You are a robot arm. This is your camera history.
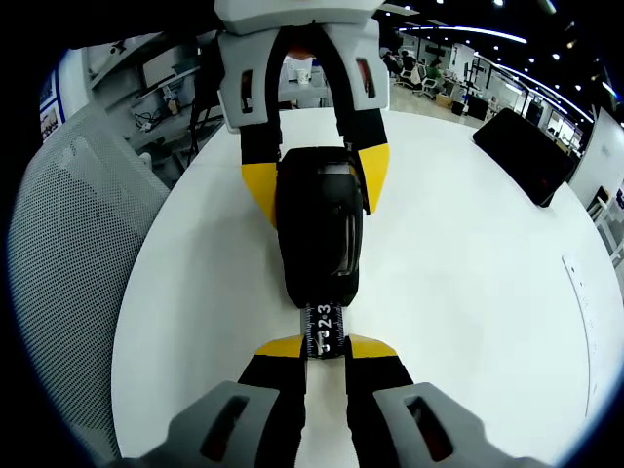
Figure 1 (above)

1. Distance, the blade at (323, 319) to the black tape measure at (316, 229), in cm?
approximately 5.9 cm
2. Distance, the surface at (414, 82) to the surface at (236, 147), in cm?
approximately 507.8 cm
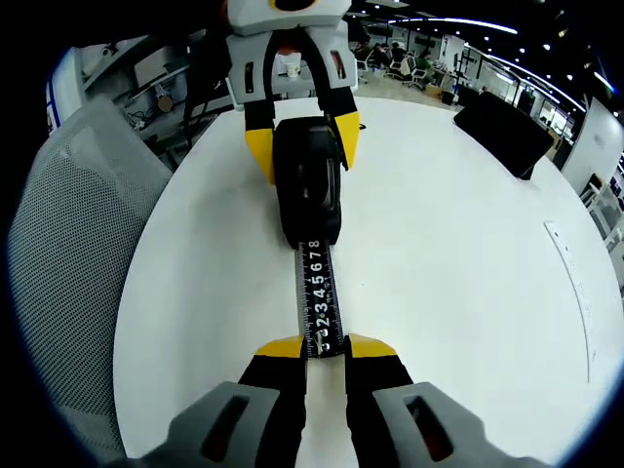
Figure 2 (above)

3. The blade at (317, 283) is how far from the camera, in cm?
approximately 13.9 cm
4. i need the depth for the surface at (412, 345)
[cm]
approximately 11.9 cm
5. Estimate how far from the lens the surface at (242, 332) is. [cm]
approximately 12.8 cm
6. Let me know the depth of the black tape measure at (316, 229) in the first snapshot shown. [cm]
approximately 9.7 cm
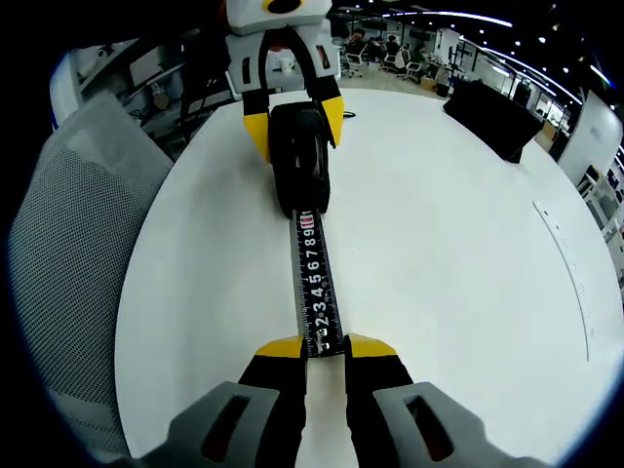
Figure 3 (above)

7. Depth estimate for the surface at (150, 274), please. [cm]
approximately 15.3 cm
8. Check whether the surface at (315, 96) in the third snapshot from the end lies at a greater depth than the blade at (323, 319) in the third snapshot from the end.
yes
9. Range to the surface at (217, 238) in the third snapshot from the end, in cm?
approximately 18.1 cm
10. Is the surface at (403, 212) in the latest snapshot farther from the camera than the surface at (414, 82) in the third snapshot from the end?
no
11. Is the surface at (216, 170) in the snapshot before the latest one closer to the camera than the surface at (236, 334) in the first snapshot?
no
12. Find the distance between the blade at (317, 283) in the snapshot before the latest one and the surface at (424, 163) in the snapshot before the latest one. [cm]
approximately 22.0 cm
